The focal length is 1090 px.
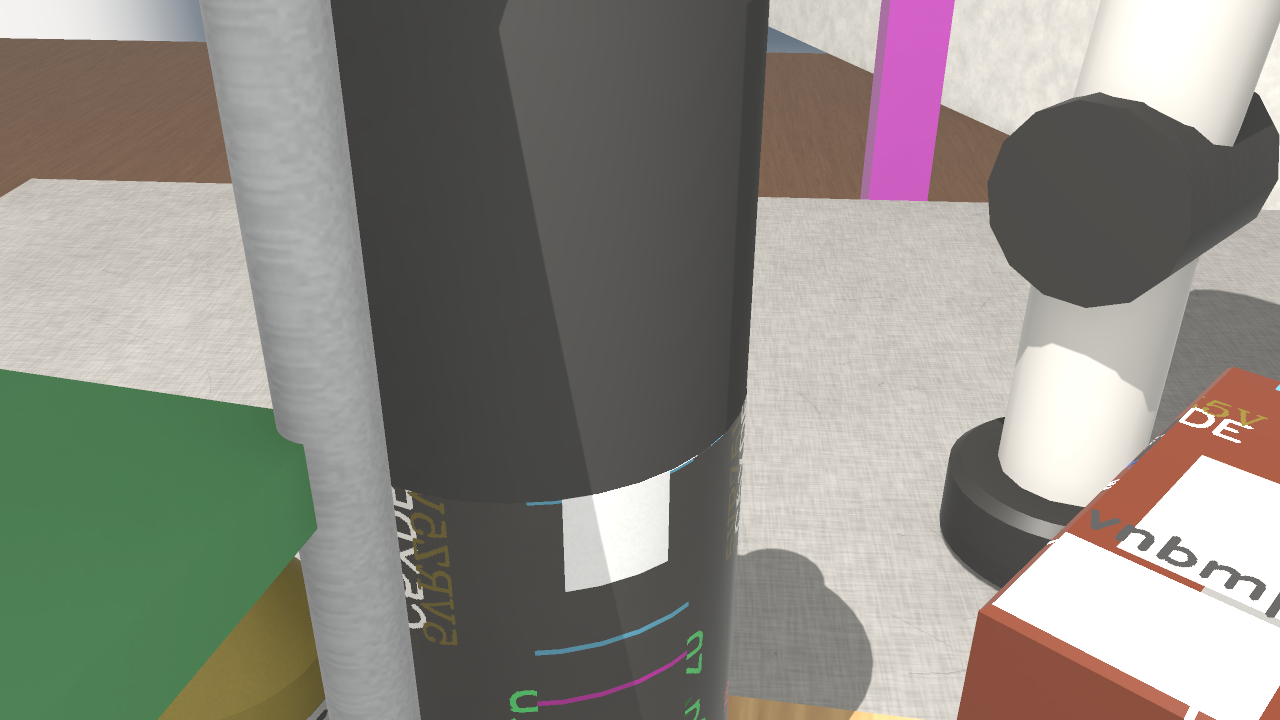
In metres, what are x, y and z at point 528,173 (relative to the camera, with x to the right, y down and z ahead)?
(-0.016, -0.027, 0.157)

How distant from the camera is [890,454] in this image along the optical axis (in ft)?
1.574

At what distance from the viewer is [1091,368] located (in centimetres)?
36.4

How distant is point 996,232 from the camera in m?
0.359

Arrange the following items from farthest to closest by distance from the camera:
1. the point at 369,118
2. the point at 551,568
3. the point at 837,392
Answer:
the point at 837,392 → the point at 551,568 → the point at 369,118

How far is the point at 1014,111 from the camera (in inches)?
133.56

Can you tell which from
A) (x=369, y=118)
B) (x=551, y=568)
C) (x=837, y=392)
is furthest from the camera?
(x=837, y=392)

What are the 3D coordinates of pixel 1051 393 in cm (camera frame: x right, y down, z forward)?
(14.1, 1.2, 37.6)

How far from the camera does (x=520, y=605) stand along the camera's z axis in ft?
0.638

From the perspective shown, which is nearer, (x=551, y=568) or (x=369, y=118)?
(x=369, y=118)

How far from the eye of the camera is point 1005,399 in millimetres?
522

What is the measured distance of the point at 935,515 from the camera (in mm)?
441

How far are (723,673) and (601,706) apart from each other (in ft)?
0.131

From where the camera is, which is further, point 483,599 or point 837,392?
point 837,392

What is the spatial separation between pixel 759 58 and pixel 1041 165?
194mm

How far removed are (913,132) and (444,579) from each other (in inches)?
62.45

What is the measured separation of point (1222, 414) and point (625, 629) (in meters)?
0.113

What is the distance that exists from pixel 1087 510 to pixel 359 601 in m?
0.099

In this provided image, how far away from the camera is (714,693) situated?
236mm

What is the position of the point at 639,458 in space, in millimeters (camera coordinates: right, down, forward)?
(0, 17, 187)

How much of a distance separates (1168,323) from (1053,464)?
6.2cm

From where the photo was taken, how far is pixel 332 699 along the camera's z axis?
0.547ft

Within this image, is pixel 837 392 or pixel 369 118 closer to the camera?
pixel 369 118
